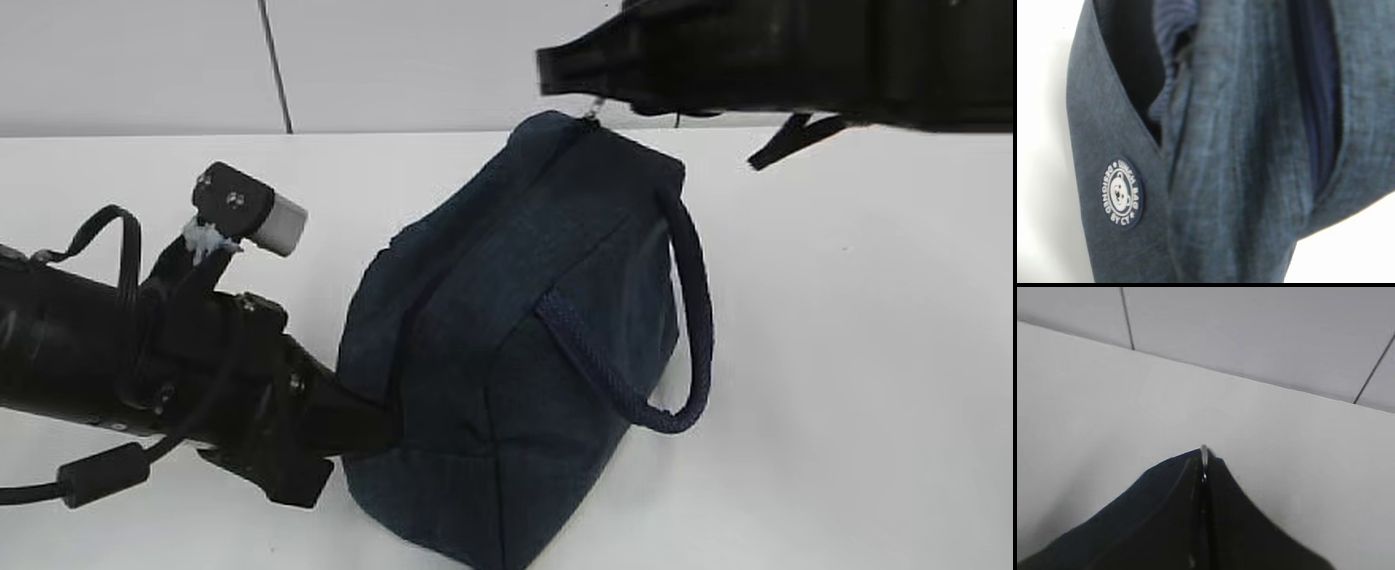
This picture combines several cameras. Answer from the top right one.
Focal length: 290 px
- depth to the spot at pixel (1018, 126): 23.3 centimeters.
